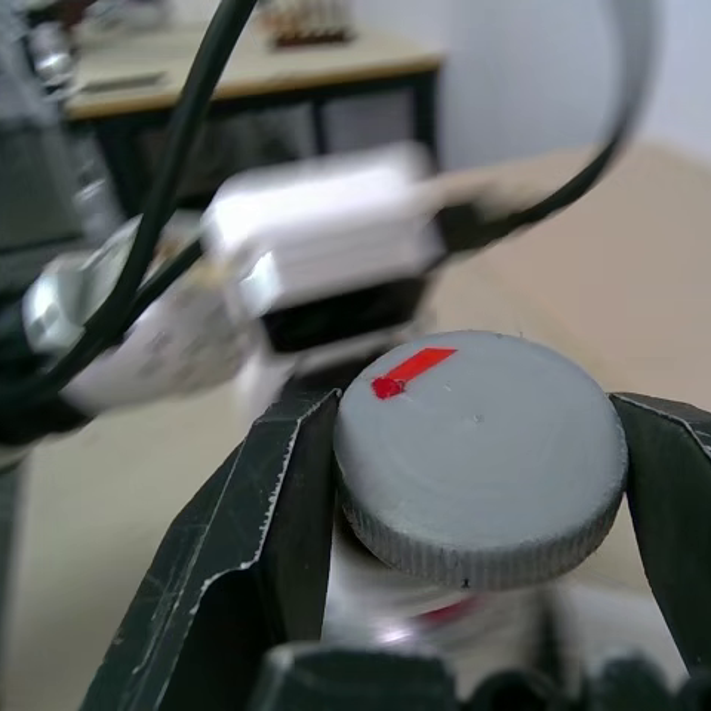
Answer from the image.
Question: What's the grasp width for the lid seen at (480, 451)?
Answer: 4.4 centimetres

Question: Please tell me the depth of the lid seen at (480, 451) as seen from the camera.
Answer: 9.1 centimetres

